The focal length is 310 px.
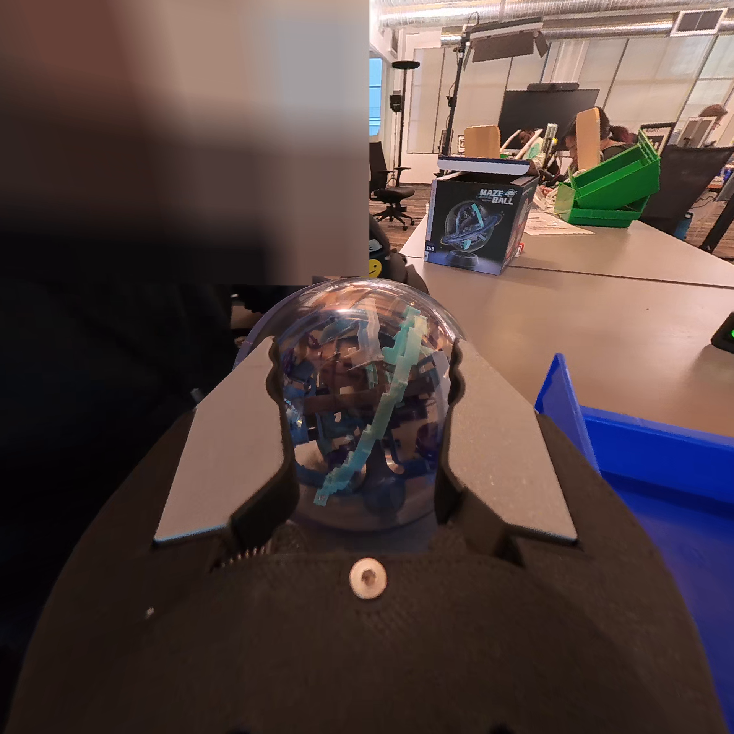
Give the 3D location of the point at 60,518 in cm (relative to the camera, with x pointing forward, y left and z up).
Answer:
(24.3, 24.2, -12.0)

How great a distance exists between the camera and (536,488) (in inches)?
2.71

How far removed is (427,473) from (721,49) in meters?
9.021

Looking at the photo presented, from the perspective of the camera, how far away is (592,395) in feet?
1.114

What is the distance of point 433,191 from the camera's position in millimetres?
624

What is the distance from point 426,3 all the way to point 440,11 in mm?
279

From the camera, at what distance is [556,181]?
2058 mm

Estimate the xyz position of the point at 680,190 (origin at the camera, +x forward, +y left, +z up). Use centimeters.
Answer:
(166.1, -169.2, 95.0)

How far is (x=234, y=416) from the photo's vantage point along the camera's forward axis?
0.285 ft

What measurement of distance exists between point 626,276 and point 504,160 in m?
0.368

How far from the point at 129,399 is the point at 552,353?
0.470 meters

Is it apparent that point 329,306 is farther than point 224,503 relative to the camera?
Yes

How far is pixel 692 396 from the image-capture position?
34.0cm

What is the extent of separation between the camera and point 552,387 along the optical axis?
0.228 m

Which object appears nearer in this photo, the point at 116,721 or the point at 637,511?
the point at 116,721

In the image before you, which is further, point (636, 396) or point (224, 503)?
point (636, 396)

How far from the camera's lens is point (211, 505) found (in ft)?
0.211

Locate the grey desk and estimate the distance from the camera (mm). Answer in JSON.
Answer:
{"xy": [556, 337], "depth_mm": 441}

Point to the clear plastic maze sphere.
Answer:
(357, 401)
